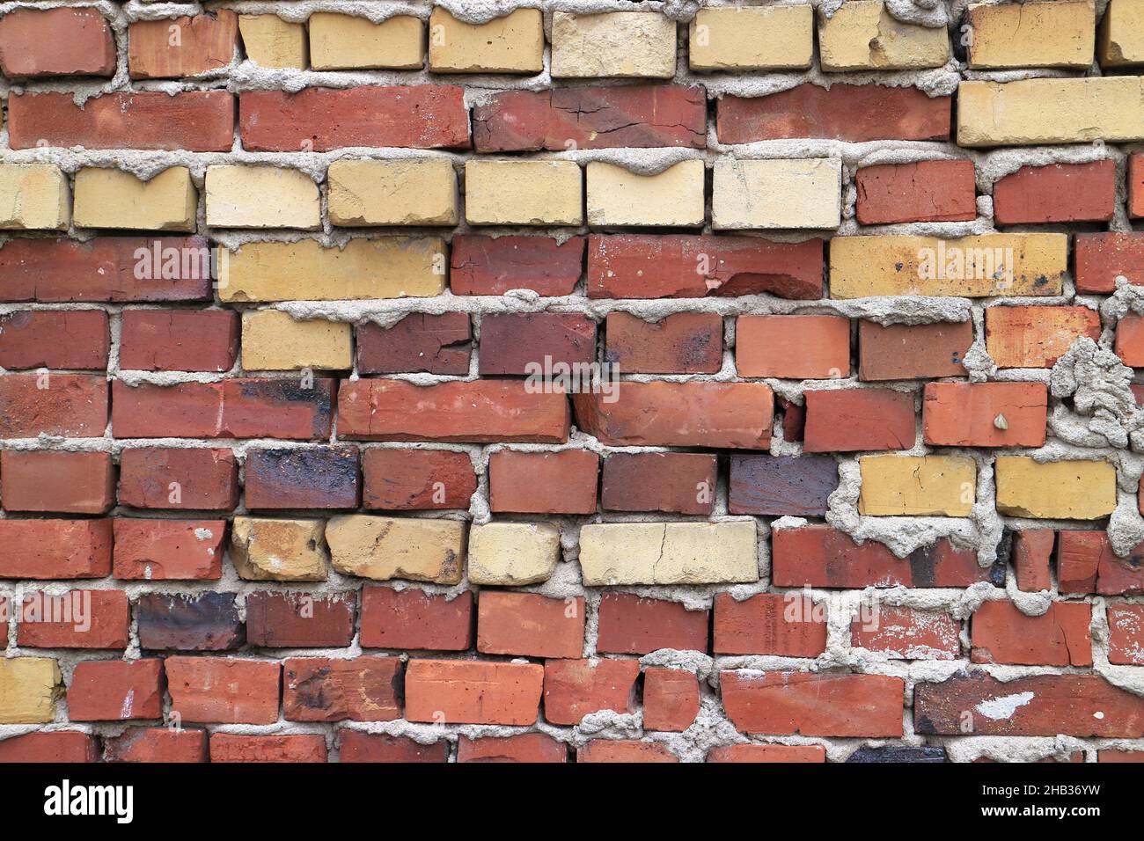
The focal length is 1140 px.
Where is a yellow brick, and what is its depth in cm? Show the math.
Pixel: (949, 266)
Edges: (832, 268), (1067, 263)
Apparent size = √((1067 - 832)² + (268 - 263)²) = 235 px
Real size ≈ 24.9 cm
Depth = focal length × real size / apparent size = 1140 × 24.9 / 235 = 120.8 cm
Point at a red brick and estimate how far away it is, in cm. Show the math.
Pixel: (450, 412)
Edges: (338, 407), (567, 414)
Apparent size = √((567 - 338)² + (414 - 407)²) = 229 px
Real size ≈ 24.7 cm
Depth = focal length × real size / apparent size = 1140 × 24.7 / 229 = 123.0 cm
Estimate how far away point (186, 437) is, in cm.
124.5
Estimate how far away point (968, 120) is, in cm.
119.9
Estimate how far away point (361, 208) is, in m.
1.21
